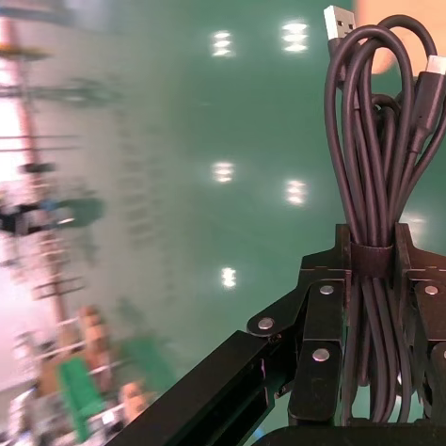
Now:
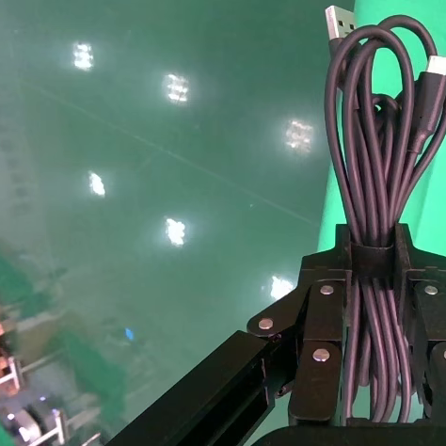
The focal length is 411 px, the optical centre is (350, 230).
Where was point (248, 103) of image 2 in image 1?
hidden
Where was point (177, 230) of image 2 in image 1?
hidden
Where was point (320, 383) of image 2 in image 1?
on the gripper
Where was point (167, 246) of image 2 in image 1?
hidden
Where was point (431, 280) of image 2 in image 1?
on the gripper
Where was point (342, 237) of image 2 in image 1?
on the gripper
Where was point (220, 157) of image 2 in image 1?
hidden
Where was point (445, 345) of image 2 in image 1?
on the gripper
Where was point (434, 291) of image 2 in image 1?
on the gripper
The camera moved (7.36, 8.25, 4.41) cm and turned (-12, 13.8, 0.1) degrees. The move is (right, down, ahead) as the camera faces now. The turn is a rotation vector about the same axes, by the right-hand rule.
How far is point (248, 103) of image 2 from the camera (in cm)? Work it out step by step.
Match in image 1: hidden, so can't triangulate
Estimated depth ≈ 48.8 cm
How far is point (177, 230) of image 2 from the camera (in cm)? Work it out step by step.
Match in image 1: hidden, so can't triangulate
Estimated depth ≈ 66.0 cm
